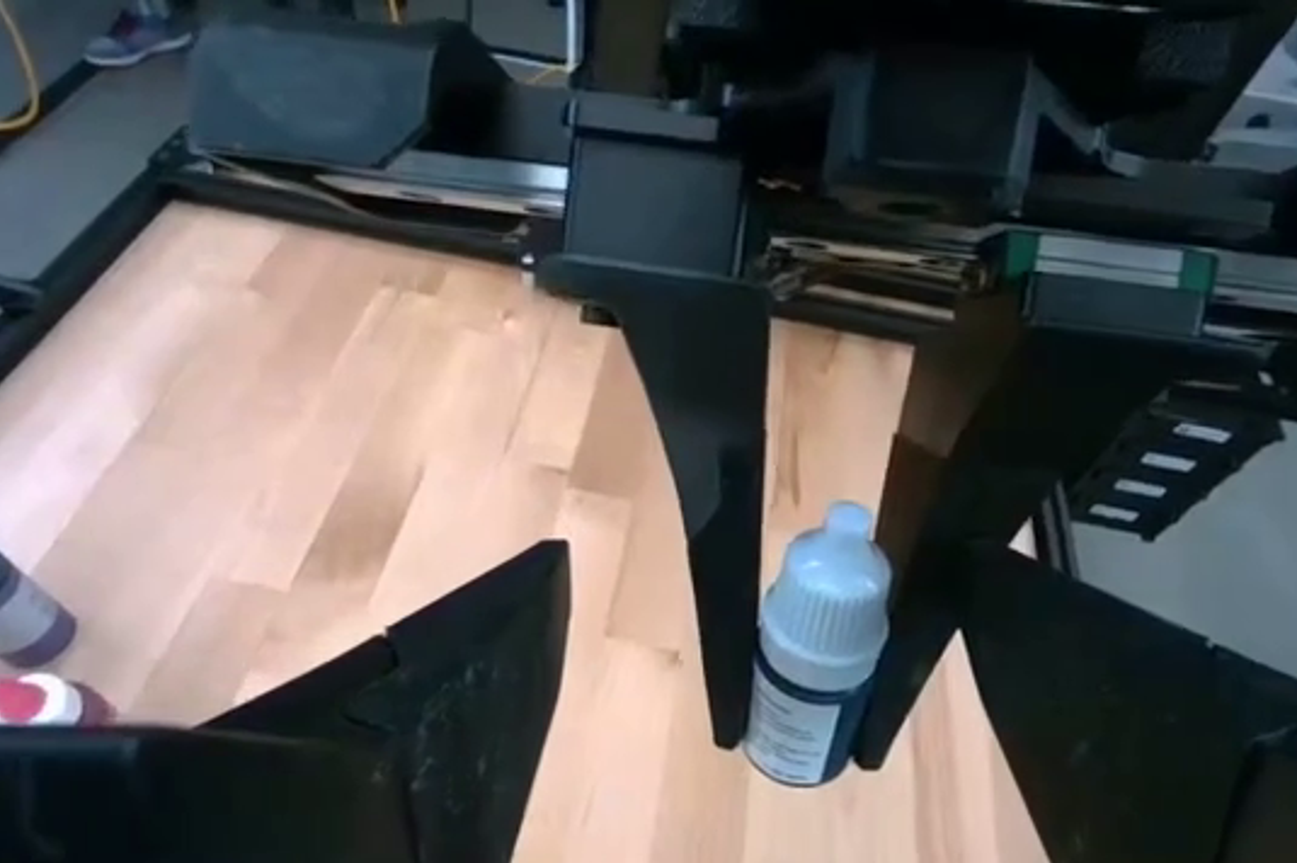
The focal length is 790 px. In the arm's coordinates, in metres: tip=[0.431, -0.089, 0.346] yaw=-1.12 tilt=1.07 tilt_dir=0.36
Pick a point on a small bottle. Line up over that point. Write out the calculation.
Small bottle: pixel (827, 597)
Where the gripper would land: (744, 613)
Offset right in the picture ≈ 0.009 m
Offset up in the picture ≈ -0.003 m
Picture right, in the arm's axes = (cos(yaw), sin(yaw)) = (cos(-1.12), sin(-1.12)) = (0.436, -0.900)
Picture up, in the arm's axes = (-sin(yaw), cos(yaw)) = (0.900, 0.436)
Move = offset right * picture right + offset up * picture up = 0.009 * (0.436, -0.900) + (-0.003) * (0.900, 0.436) = (0.001, -0.009) m
Target = tip + move = (0.431, -0.089) + (0.001, -0.009) = (0.432, -0.098) m
Length of the move = sqrt(0.001^2 + (-0.009)^2) = 0.009 m
Lined up before moving (within 0.02 m)? 0.009 < 0.02, so yes
